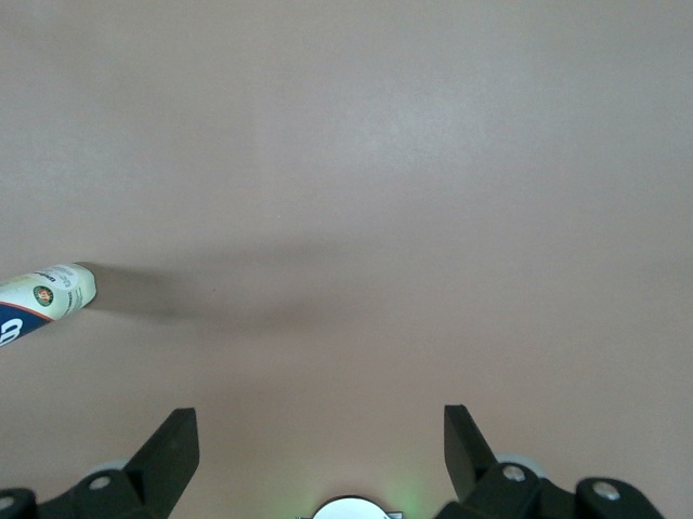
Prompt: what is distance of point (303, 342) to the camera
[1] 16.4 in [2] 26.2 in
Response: 2

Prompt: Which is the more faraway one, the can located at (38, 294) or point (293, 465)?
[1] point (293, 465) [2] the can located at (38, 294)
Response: 1

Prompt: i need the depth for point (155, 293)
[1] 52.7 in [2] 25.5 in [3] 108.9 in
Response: 2

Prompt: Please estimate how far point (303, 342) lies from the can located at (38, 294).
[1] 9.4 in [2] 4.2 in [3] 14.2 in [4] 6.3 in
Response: 3

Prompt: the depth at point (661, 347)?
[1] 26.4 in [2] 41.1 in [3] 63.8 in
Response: 1

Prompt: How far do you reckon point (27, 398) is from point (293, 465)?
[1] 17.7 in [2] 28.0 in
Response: 1

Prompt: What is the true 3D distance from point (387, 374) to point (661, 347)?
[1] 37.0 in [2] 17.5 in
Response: 2

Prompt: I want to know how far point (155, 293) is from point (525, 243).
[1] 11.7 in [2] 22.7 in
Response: 2

